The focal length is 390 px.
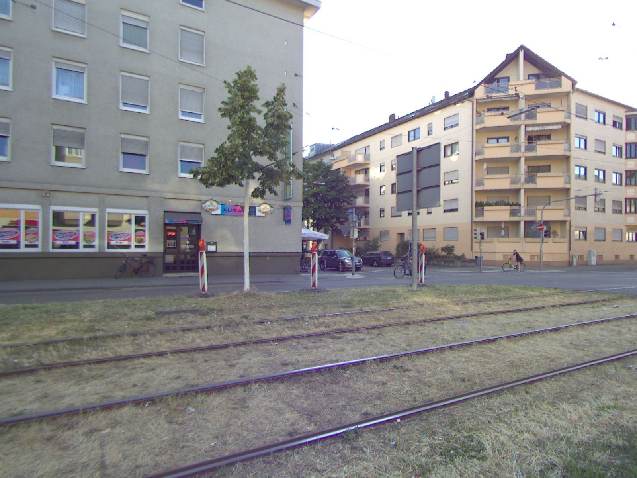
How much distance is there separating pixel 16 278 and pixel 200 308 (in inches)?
489

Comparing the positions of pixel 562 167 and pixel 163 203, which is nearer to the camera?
pixel 163 203

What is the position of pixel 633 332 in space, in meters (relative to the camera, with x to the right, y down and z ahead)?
(5.24, 1.50, 6.28)

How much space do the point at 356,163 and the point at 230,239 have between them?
36.5 metres

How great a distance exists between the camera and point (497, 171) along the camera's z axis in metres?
34.8

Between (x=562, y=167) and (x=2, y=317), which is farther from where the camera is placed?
(x=562, y=167)

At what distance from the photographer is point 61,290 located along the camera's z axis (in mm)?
13064

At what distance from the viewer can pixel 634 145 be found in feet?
131

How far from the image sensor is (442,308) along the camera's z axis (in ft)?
28.0

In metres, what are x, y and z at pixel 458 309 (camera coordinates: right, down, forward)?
(3.04, 1.47, 8.39)

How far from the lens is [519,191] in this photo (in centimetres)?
3451

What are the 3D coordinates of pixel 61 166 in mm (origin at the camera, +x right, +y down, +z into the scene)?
(-10785, -2923, 17013)

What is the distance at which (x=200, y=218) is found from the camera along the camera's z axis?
19.1 meters

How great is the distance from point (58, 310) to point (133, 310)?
1353 millimetres

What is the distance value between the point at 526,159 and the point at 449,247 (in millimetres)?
10782

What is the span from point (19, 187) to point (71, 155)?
5531mm

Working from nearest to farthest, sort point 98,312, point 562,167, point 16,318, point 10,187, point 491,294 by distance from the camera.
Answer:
point 16,318
point 98,312
point 491,294
point 10,187
point 562,167

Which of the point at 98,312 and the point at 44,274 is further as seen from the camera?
the point at 44,274

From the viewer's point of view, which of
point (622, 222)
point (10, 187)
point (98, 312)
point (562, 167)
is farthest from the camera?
point (622, 222)

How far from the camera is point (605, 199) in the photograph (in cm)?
3824

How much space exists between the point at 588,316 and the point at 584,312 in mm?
545

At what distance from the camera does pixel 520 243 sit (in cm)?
3433

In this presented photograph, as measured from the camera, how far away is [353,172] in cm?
5171
